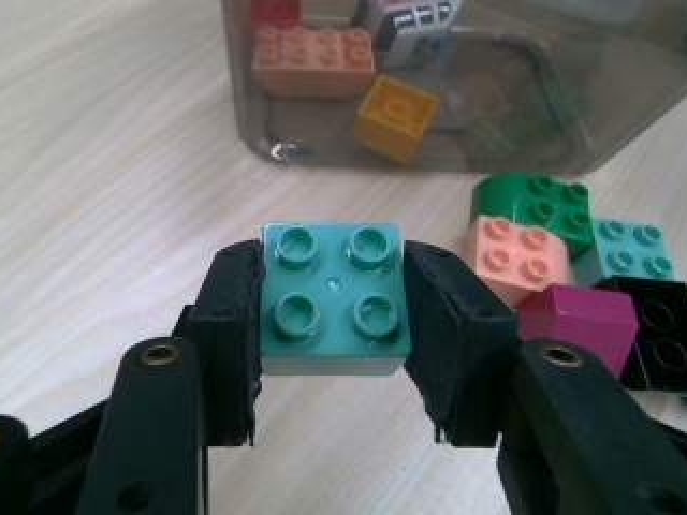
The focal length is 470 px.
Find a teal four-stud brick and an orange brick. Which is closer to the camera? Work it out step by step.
Teal four-stud brick: at (333, 297), depth ≈ 10.1 cm
Orange brick: at (314, 63), depth ≈ 17.9 cm
Depths: 10.1 < 17.9
Answer: teal four-stud brick
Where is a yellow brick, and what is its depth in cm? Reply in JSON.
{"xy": [396, 116], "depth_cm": 20.2}
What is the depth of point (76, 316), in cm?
19.0
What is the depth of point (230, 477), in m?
0.164
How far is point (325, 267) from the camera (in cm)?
10.7
